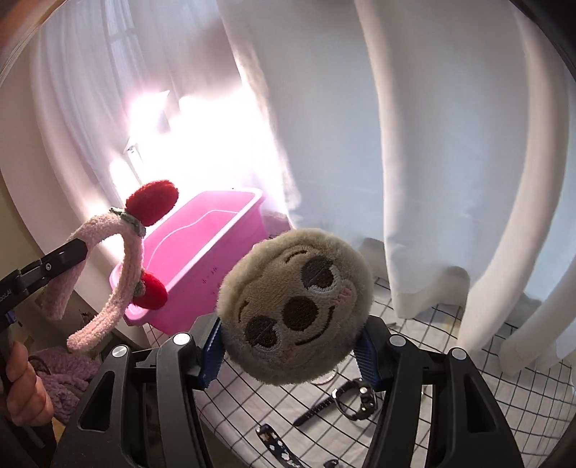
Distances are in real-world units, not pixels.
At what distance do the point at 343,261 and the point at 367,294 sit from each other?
18 mm

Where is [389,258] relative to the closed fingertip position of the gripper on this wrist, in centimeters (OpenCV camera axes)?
(14.6, -1.7, 17.3)

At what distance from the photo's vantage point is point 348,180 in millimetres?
328

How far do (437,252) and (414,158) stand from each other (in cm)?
17.4

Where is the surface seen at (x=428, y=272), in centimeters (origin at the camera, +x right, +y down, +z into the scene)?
(22.2, 4.4, 30.2)

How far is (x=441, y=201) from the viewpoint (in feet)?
0.76

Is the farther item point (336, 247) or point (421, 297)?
point (421, 297)

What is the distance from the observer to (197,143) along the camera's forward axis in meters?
0.46

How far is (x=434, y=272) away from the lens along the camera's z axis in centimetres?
30.7

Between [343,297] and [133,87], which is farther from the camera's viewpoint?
[133,87]

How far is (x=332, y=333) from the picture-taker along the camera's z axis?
8.2 centimetres

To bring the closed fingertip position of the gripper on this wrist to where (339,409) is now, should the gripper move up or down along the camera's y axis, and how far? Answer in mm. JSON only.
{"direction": "down", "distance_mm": 214}

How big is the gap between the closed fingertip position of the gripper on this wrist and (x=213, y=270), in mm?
288

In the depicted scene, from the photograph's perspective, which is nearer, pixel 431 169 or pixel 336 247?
pixel 336 247

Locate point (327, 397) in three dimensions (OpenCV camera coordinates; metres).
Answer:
(0.061, 0.243, 0.289)

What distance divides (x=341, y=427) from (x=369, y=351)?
29.9 centimetres

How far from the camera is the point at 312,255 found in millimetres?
88

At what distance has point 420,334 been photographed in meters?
0.32

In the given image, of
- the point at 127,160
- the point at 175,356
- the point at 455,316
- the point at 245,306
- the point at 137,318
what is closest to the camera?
the point at 175,356

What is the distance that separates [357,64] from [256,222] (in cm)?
34.8

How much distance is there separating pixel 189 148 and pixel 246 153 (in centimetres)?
20.5

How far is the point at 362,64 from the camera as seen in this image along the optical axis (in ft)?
0.70

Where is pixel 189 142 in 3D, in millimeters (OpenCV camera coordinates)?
(-276, -285, 523)

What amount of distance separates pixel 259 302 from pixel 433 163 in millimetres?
236

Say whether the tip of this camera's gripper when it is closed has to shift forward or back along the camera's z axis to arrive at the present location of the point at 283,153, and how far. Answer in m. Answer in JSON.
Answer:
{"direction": "forward", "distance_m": 0.164}

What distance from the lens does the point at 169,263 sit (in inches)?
20.67

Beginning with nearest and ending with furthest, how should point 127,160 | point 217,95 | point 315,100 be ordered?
point 315,100 → point 217,95 → point 127,160
